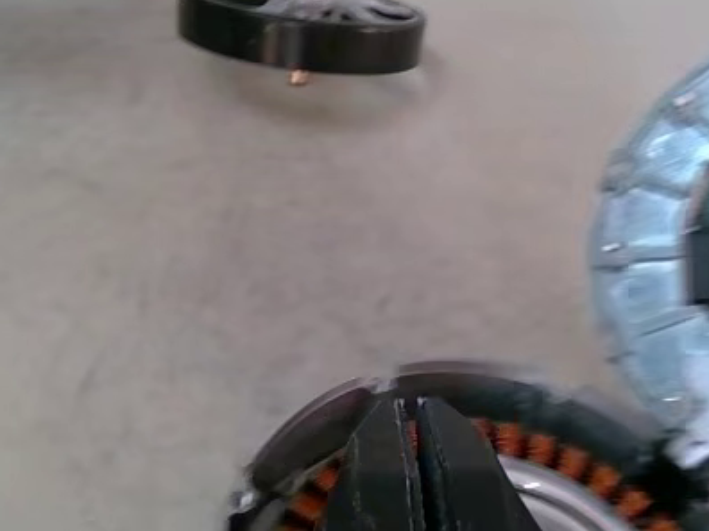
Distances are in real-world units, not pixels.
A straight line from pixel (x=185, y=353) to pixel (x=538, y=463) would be 3.4 inches long.
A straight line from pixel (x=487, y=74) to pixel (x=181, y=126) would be 4.2 inches long.
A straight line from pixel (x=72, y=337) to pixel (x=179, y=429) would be 1.5 inches long.
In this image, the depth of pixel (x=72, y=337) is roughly 6.3 inches.
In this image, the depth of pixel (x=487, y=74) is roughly 9.9 inches.
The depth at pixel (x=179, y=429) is 5.6 inches.
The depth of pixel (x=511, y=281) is 7.0 inches.
